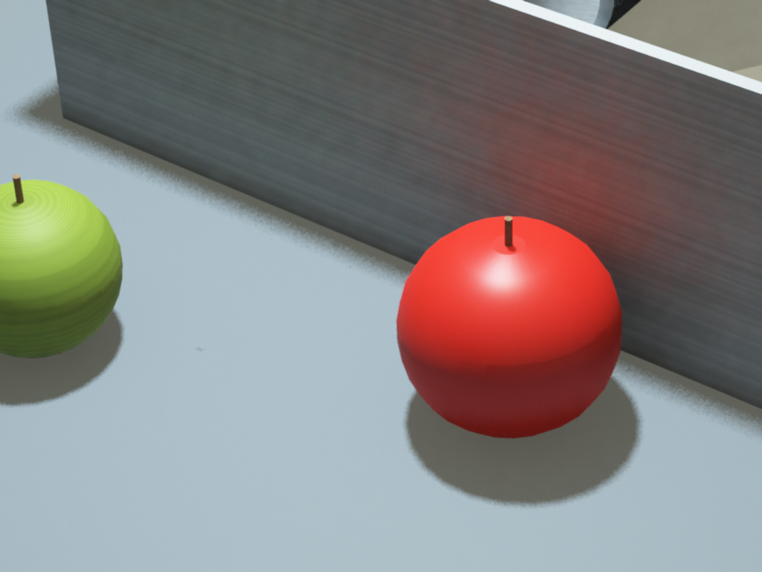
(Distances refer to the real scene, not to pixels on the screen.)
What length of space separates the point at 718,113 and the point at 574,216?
0.257 ft

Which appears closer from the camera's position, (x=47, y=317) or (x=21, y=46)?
(x=47, y=317)

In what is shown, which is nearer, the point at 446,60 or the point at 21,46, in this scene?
the point at 446,60

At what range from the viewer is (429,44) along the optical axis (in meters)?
0.780

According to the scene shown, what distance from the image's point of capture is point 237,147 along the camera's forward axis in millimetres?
869

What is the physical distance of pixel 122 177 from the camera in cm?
89.2

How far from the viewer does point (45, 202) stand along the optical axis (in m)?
0.787

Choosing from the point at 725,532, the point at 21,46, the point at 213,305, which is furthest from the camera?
the point at 21,46

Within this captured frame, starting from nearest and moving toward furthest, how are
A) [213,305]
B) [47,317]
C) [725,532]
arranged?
[725,532], [47,317], [213,305]

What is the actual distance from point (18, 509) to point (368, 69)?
18.8cm

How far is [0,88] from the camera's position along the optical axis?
943 millimetres

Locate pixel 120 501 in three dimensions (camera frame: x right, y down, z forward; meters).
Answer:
(-0.082, 0.068, 0.754)

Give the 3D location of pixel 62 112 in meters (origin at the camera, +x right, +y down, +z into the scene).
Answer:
(-0.123, -0.067, 0.923)

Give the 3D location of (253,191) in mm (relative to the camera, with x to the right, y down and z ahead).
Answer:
(-47, -35, 877)

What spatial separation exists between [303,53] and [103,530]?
18.4cm

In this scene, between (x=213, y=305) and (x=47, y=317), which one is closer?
(x=47, y=317)

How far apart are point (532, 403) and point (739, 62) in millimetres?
250

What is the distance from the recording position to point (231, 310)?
82.7 centimetres

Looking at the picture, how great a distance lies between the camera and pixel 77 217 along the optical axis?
2.581 feet

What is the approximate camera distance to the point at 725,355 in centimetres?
77.3

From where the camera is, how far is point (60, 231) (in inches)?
30.72

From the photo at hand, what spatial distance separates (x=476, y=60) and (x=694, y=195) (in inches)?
3.34

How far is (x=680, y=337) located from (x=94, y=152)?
25.1 cm
